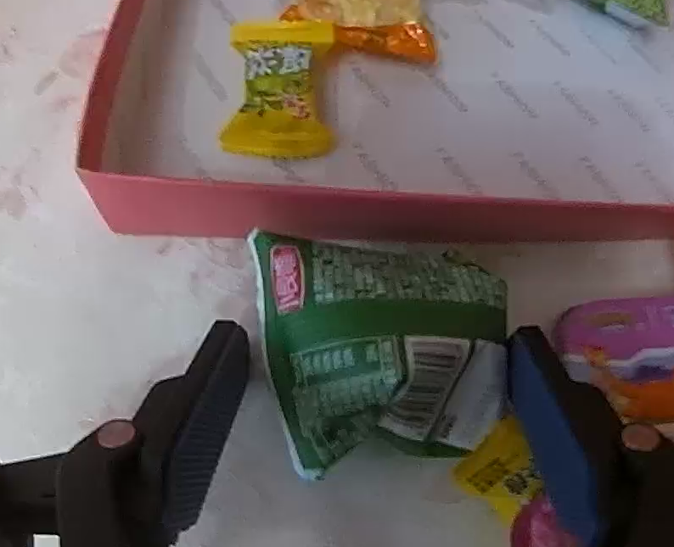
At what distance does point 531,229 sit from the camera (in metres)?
0.139

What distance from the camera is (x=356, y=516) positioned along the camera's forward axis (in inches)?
4.68

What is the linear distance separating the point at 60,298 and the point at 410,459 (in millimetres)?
102

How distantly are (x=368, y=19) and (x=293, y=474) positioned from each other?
138mm

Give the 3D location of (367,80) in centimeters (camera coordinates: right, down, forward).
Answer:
(1.0, -6.4, 16.6)

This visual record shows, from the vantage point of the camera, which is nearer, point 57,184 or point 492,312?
point 492,312

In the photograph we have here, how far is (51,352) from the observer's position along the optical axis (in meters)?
0.124

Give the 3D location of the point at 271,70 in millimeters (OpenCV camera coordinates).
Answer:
(-20, -58, 141)

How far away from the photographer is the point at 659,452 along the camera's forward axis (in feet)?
0.226

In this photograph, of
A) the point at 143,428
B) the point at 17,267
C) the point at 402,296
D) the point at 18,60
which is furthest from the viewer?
the point at 18,60

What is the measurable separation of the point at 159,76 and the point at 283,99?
0.167ft

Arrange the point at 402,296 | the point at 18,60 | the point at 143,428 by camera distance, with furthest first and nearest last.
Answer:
the point at 18,60, the point at 402,296, the point at 143,428

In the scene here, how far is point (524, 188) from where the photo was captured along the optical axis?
0.158 meters

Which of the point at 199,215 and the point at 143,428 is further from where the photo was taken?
the point at 199,215

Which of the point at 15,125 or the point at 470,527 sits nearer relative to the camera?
the point at 470,527

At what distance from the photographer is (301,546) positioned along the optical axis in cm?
11.5

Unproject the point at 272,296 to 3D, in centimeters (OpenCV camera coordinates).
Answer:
(-1.4, 0.5, 11.1)

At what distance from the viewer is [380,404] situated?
0.104m

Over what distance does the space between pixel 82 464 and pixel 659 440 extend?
91 mm

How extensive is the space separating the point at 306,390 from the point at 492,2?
177 mm

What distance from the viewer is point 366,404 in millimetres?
104

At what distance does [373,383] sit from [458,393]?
0.019m

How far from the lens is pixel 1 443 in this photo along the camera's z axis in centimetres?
11.3
